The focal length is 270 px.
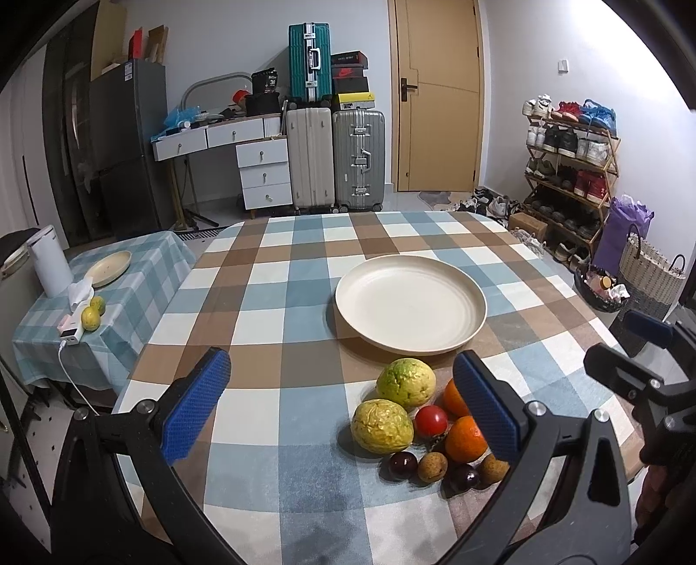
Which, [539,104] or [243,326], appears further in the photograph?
[539,104]

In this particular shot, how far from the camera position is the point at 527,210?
1.522 meters

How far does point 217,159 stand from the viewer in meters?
1.947

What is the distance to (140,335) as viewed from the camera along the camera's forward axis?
55.9 centimetres

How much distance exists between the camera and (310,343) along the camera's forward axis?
305mm

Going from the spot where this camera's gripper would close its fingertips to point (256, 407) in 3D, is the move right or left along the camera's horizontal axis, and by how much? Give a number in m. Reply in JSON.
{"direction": "left", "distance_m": 0.083}

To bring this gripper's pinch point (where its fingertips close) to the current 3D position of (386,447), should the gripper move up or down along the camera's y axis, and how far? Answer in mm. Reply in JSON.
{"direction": "down", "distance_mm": 98}

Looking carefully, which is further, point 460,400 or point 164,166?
point 164,166

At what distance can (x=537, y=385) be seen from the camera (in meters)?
0.222

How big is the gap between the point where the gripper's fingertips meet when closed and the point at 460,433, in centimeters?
13.3

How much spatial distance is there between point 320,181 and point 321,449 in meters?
1.758

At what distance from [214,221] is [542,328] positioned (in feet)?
6.936

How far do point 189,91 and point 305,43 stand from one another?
1058 mm

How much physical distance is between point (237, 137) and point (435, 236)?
1.548 metres

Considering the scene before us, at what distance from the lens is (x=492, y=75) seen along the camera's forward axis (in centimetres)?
175.1

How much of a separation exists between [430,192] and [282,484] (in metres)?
2.572

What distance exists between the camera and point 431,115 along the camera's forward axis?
2.027m

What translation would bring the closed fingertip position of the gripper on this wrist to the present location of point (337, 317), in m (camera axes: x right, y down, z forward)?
(-0.005, 0.024, 0.213)

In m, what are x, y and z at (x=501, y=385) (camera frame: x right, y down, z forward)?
(0.057, 0.040, 0.077)

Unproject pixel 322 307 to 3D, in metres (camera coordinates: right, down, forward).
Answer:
(-0.026, 0.048, 0.360)

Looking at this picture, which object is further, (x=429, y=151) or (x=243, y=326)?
(x=429, y=151)

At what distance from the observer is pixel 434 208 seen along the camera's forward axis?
6.591 ft

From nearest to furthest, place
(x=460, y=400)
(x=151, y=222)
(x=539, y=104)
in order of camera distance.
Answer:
1. (x=460, y=400)
2. (x=539, y=104)
3. (x=151, y=222)

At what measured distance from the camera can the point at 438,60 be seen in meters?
1.723

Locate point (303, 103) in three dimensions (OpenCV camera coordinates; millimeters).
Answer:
(-251, -1126, 1521)

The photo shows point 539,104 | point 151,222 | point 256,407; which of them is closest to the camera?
point 256,407

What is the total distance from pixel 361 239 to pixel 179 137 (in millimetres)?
1667
